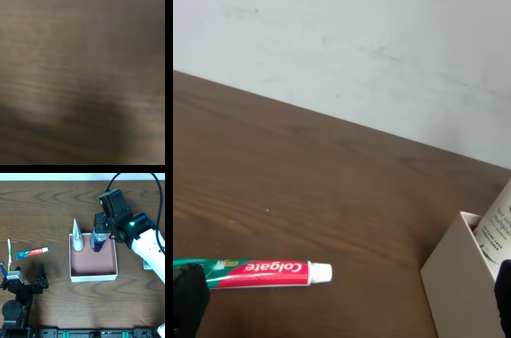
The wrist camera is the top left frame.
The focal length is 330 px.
> Estimate the camera's range to the spot at pixel (x=131, y=67).
A: 28 in
B: 6 in
C: 13 in
D: 60 in
C: 13 in
> Estimate depth: the spot at pixel (x=144, y=50).
A: 13 in
B: 23 in
A: 13 in
> Quick check: how far is the spot at pixel (x=144, y=50) from the spot at pixel (x=56, y=155)?
A: 3 in
B: 5 in
C: 7 in
D: 11 in
B: 5 in
> Let me know the depth of the spot at pixel (x=86, y=41).
A: 13 in
B: 21 in
A: 13 in
> Tell me the distance between the spot at pixel (x=131, y=67) and the spot at pixel (x=68, y=106).
A: 1 in
B: 3 in
B: 3 in
> depth of the spot at pixel (x=56, y=155)
A: 22 in
B: 12 in
B: 12 in
